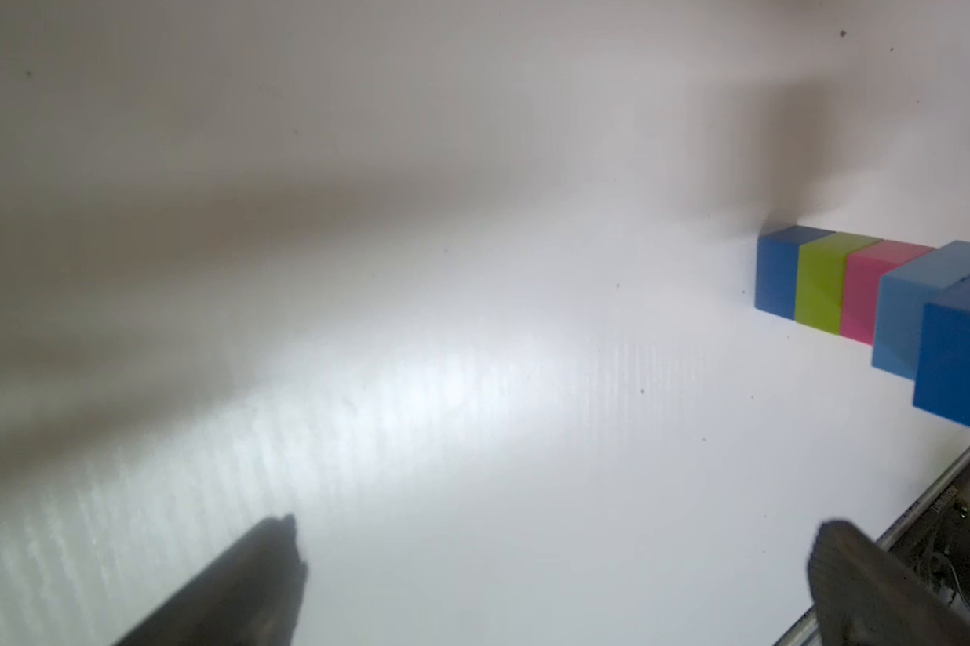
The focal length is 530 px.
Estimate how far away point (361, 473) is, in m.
0.141
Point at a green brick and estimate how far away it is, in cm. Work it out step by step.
Position in the image: (822, 256)
Opposite edges: (804, 324), (845, 233)
Apparent span = √((845 − 804)² + (324 − 233)²) = 100 px
Physical span ≈ 3.8 cm
Distance from the camera = focal length × physical span / apparent span = 530 × 3.8 / 100 = 20.1 cm
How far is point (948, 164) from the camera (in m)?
0.334
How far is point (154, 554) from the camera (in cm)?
11.6
